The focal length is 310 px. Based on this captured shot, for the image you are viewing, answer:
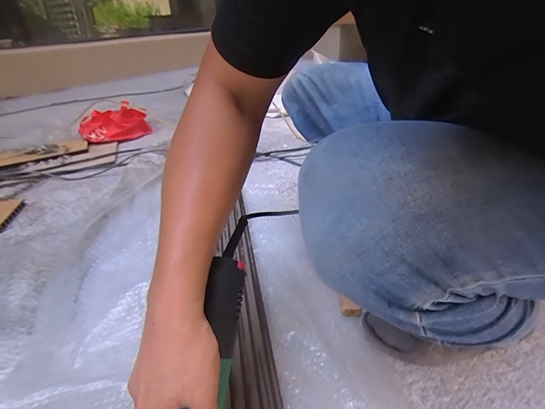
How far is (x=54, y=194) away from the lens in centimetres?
103.0

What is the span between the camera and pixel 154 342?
26.6cm

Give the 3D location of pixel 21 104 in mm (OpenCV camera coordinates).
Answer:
(-1723, -688, 2104)

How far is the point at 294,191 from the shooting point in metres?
0.96

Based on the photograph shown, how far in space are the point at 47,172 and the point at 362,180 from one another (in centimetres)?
136.7

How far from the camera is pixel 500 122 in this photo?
0.691ft

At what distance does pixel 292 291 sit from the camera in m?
0.58

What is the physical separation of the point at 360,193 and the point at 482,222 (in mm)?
78

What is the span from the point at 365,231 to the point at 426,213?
0.124ft

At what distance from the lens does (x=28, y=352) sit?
1.744ft

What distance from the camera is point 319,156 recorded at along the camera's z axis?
0.23 meters

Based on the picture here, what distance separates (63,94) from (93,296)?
89.81 inches

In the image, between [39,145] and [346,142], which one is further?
[39,145]

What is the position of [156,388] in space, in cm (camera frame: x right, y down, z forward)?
(-9.8, 15.6, 26.0)

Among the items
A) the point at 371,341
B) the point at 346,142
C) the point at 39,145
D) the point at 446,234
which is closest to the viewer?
the point at 446,234

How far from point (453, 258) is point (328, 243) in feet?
0.26

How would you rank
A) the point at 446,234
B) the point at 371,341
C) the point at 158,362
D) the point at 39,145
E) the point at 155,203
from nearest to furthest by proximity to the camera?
the point at 446,234 < the point at 158,362 < the point at 371,341 < the point at 155,203 < the point at 39,145

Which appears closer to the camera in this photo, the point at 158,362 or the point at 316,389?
the point at 158,362

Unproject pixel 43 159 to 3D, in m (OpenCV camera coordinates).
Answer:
(-0.945, -0.186, 1.266)

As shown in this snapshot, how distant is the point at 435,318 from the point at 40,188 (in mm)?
1286

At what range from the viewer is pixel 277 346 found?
493 mm

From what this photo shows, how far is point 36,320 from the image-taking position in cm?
59.1
